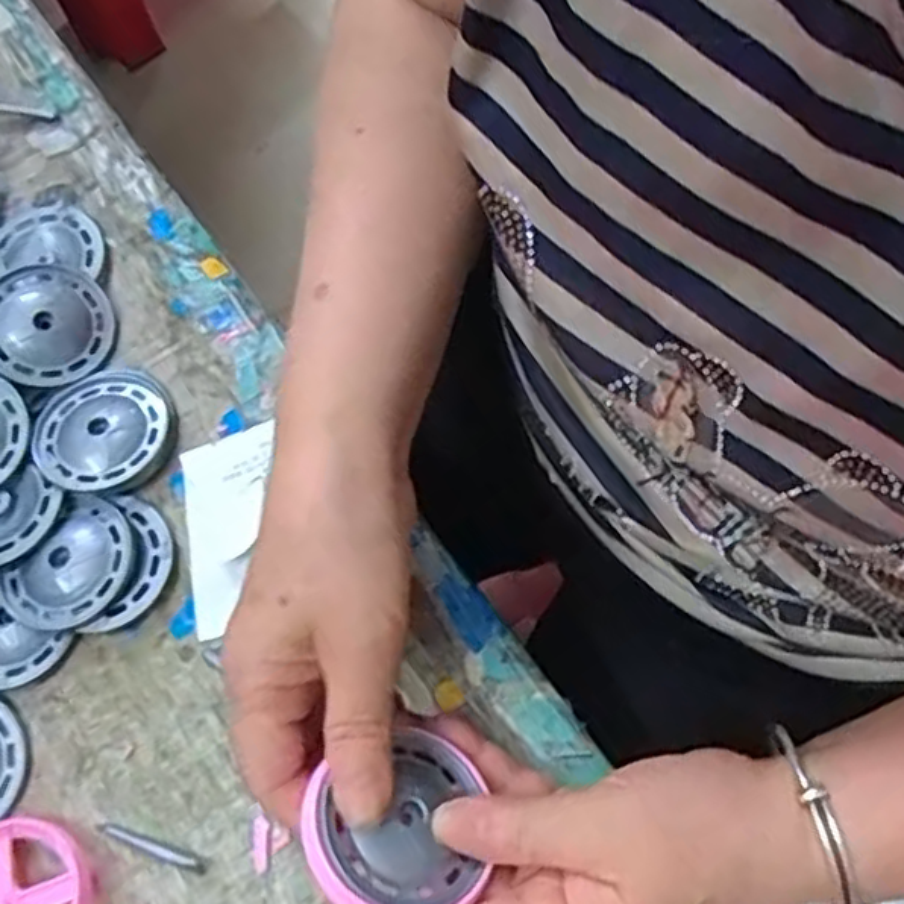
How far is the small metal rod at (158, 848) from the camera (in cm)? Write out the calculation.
Opposite edges: (96, 827), (206, 868)
Physical span ≈ 4.5 cm
Span in the image = sqrt((206 - 96)^2 + (868 - 827)^2) = 117 px
Focal length ≈ 910 px
Depth = focal length * physical span / span in the image = 910 * 4.5 / 117 = 35.0 cm
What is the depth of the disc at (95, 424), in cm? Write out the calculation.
Opposite edges: (32, 433), (177, 433)
Physical span ≈ 6.2 cm
Span in the image = 177 - 32 = 145 px
Depth = focal length * physical span / span in the image = 910 * 6.2 / 145 = 38.9 cm
